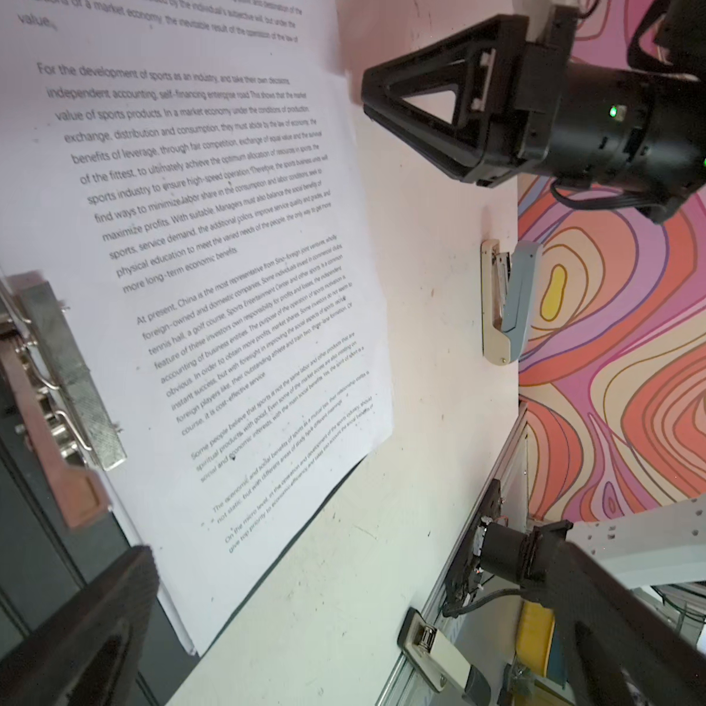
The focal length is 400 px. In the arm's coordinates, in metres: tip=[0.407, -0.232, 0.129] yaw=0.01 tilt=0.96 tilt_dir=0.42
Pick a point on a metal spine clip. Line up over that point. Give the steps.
Metal spine clip: at (66, 428)
Where the gripper would land: (119, 458)
Gap right in the picture ≈ -0.018 m
Gap up in the picture ≈ 0.017 m
Picture right, in the arm's axes = (cos(yaw), sin(yaw)) = (cos(0.01), sin(0.01)) = (1.000, 0.010)
Picture up, in the arm's axes = (-sin(yaw), cos(yaw)) = (-0.010, 1.000)
Move = gap right * picture right + gap up * picture up = -0.018 * (1.000, 0.010) + 0.017 * (-0.010, 1.000) = (-0.018, 0.017) m
Target = tip + move = (0.407, -0.232) + (-0.018, 0.017) = (0.389, -0.215) m
Length of the move = sqrt((-0.018)^2 + 0.017^2) = 0.025 m
Lined up before moving (within 0.02 m)? 0.025 >= 0.02, so no
